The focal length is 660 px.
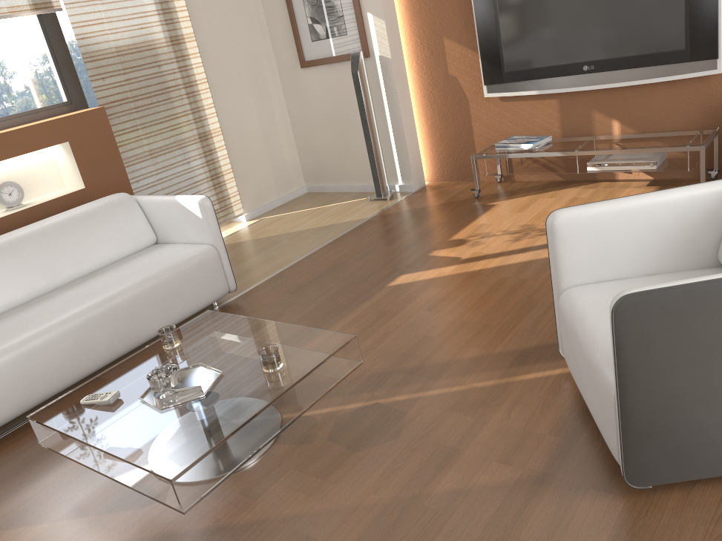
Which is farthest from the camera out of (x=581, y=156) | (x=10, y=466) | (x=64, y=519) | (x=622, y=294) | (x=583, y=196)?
(x=581, y=156)

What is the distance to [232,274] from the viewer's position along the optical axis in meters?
3.91

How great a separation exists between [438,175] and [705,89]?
6.96 ft

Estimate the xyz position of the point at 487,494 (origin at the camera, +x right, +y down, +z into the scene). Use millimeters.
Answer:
(391, 690, 2018)

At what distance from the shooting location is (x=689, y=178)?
4.36 meters

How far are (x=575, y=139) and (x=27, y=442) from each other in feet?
12.3

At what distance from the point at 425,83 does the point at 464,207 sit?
1.18 metres

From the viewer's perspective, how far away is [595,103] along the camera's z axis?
454 centimetres

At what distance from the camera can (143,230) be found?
4.07 metres

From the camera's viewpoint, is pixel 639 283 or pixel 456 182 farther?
pixel 456 182

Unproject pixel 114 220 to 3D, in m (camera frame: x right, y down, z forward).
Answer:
(-1.48, -0.30, 3.96)

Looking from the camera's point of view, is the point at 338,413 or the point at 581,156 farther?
the point at 581,156

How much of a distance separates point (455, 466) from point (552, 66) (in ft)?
10.8

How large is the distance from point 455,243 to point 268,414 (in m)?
2.22

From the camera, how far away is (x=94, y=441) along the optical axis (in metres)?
2.20

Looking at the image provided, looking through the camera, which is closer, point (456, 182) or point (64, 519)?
point (64, 519)

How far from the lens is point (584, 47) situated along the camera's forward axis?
434cm

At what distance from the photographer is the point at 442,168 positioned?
5.50 m

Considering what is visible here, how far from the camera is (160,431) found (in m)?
2.17

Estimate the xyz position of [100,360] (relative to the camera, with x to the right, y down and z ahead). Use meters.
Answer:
(-1.29, 0.45, 3.28)

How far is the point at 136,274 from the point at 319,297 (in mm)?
1002

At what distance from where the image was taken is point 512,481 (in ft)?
6.73

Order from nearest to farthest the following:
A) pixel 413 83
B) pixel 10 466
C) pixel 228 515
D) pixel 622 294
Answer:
pixel 622 294
pixel 228 515
pixel 10 466
pixel 413 83
